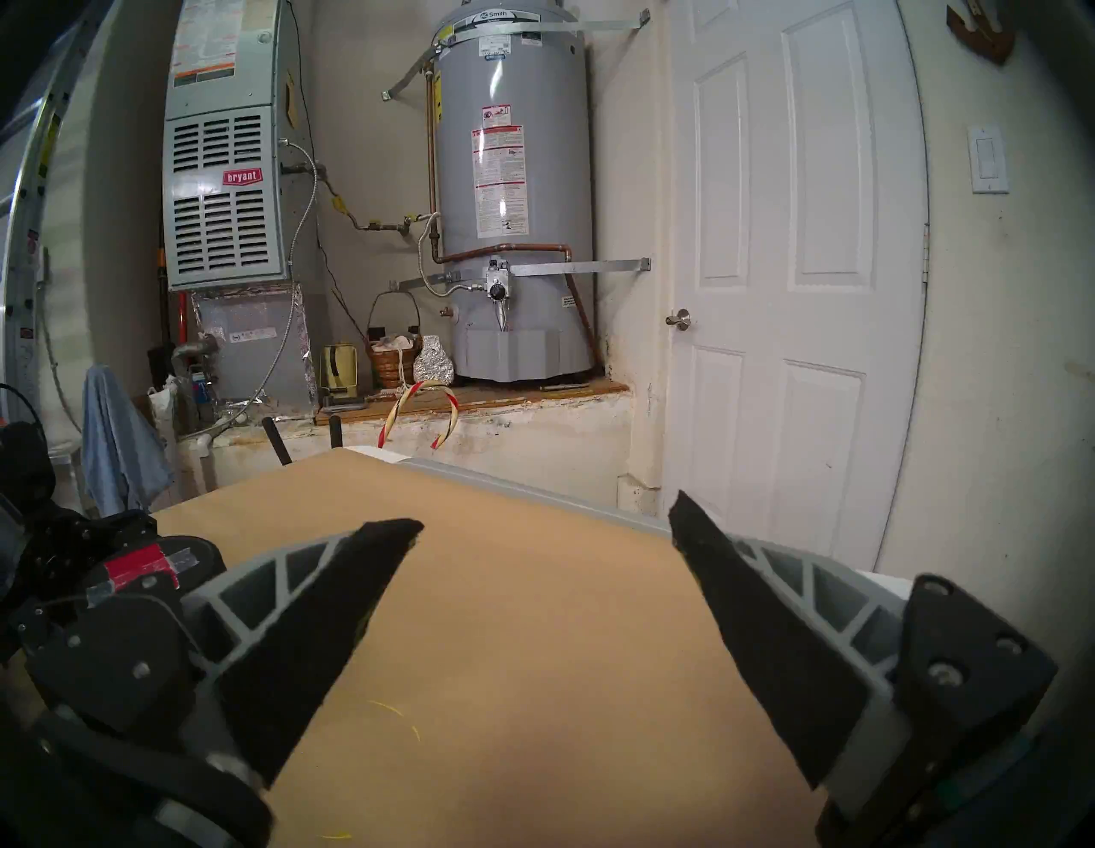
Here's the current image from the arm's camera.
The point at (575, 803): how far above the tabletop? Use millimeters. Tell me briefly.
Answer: Its height is 0 mm.
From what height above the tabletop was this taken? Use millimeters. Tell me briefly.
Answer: It's 190 mm up.
